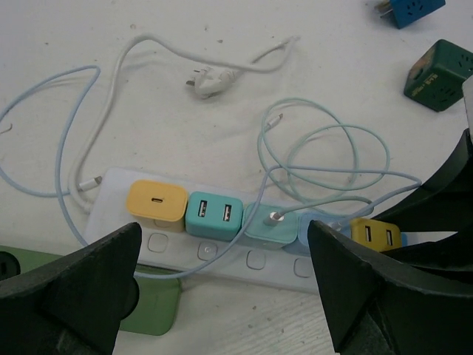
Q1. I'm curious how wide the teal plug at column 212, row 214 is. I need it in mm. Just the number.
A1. 40

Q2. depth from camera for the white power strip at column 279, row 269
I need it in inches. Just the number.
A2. 9.6

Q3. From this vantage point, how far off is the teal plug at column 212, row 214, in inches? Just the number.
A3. 8.3

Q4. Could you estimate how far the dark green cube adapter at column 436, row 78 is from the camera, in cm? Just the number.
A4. 33.7

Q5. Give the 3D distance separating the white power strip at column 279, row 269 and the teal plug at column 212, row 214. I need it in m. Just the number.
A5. 0.080

